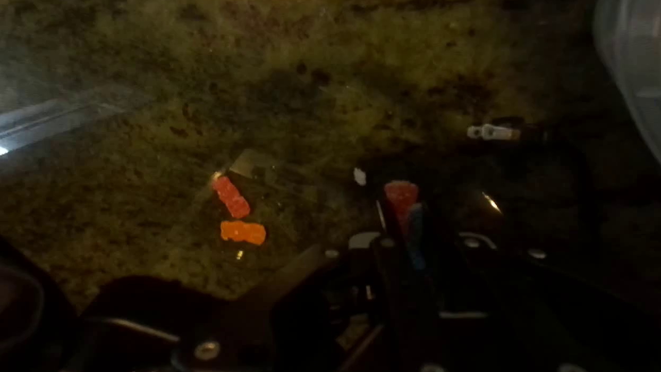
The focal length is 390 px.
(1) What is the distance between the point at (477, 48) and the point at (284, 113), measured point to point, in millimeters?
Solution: 110mm.
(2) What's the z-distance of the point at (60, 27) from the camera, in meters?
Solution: 0.213m.
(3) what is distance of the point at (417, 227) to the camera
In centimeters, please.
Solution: 15.2cm.
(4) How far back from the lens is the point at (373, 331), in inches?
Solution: 3.6in.
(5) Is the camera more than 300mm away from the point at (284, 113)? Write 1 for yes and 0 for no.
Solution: 0
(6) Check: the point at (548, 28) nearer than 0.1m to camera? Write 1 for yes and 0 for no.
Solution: 0
